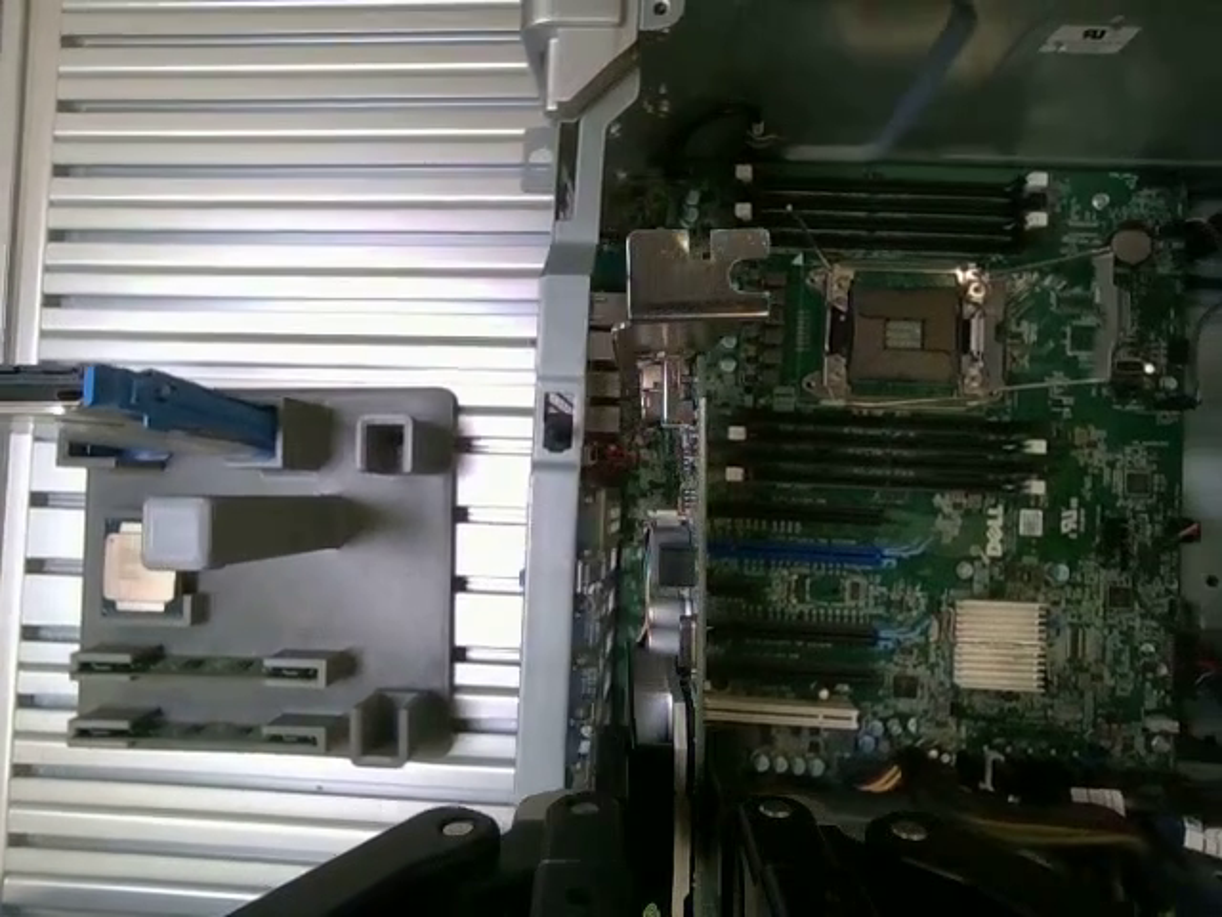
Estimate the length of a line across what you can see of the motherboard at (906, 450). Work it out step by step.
Physical span ≈ 30.0 cm
Endpoints: (906, 167), (906, 747)
Apparent span = 747 - 167 = 580 px
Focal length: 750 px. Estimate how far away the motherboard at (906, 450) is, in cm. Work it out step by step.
Distance from the camera = focal length · physical span / apparent span = 750 · 30.0 / 580 = 38.8 cm
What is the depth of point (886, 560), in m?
0.381
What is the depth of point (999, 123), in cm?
35.0
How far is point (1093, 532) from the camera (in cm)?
37.8
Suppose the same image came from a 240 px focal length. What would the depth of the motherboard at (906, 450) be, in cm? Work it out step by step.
Distance from the camera = focal length · physical span / apparent span = 240 · 30.0 / 580 = 12.4 cm
